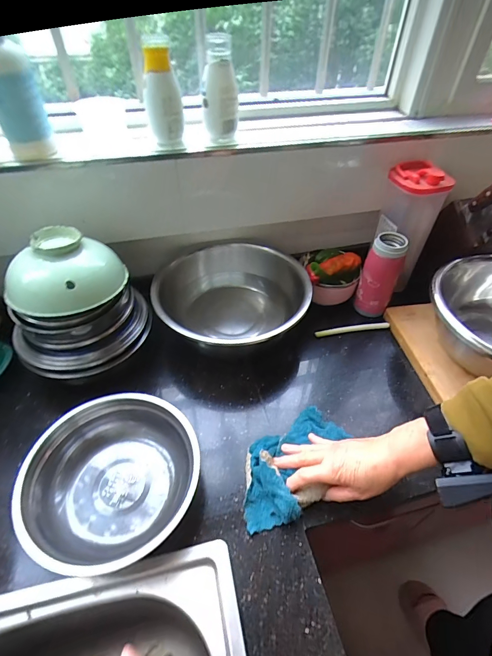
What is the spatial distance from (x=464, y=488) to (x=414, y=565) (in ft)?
2.68

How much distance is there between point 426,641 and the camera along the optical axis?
900mm

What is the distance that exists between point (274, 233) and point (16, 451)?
0.60 meters

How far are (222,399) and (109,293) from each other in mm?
252

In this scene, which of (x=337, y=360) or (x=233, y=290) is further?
(x=233, y=290)

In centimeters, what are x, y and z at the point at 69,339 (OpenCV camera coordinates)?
(-26.8, 1.7, 53.3)

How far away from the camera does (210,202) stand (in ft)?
2.17

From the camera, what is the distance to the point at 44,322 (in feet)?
1.66

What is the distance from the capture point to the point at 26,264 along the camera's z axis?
1.579 ft

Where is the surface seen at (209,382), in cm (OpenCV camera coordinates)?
(-6.5, 9.6, 62.4)

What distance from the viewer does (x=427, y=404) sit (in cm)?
59.1

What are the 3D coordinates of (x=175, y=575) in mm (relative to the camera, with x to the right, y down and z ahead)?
(-86, 301, 427)

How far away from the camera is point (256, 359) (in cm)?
65.0

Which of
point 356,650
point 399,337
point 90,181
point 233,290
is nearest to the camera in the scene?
point 90,181

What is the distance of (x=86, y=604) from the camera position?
1.337 feet

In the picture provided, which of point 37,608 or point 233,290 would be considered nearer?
point 37,608

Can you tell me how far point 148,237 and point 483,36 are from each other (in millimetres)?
651

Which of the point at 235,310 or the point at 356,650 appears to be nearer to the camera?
the point at 235,310

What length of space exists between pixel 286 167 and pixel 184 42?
0.28 meters

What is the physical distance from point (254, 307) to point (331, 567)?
816 millimetres

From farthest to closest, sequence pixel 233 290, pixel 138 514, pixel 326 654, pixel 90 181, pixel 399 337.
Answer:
pixel 233 290
pixel 399 337
pixel 90 181
pixel 138 514
pixel 326 654

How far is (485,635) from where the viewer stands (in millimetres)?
841

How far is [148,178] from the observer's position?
1.948 feet
